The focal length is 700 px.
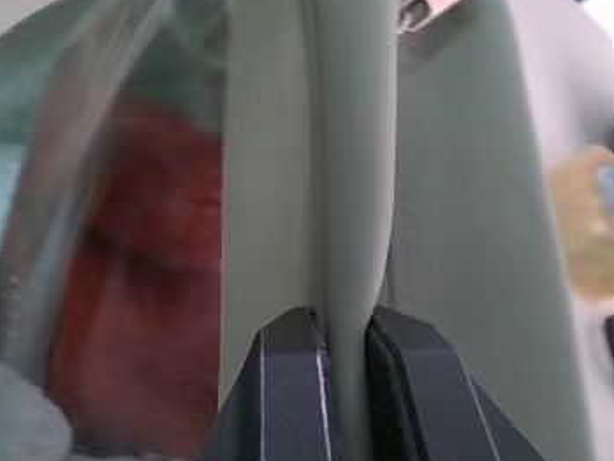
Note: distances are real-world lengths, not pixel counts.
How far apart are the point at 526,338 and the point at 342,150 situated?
4.9 cm

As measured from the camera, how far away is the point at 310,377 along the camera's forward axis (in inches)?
2.75

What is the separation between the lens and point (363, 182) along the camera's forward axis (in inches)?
3.66

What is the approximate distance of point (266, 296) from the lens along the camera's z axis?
96 mm

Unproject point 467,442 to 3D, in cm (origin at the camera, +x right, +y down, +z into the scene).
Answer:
(1.5, 2.0, 6.4)

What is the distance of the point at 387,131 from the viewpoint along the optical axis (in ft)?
0.322

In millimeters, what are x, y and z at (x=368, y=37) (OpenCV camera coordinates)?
(9, -27, 103)

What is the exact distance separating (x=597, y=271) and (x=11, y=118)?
419mm

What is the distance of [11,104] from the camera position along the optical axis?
0.138 m

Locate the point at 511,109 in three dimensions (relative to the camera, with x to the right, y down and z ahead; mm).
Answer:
(41, -24, 147)

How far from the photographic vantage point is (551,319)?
121mm

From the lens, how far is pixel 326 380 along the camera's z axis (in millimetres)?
70

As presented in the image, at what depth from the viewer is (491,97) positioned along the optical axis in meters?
0.147

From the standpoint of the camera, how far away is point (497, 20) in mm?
160
